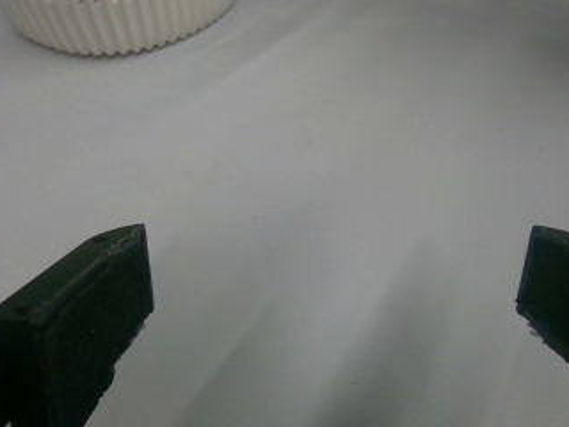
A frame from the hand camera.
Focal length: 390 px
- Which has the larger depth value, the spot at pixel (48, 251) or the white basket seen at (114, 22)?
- The white basket seen at (114, 22)
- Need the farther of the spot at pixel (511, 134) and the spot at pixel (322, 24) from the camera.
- The spot at pixel (322, 24)
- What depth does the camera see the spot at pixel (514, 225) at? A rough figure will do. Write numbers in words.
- One hundred sixty-seven millimetres
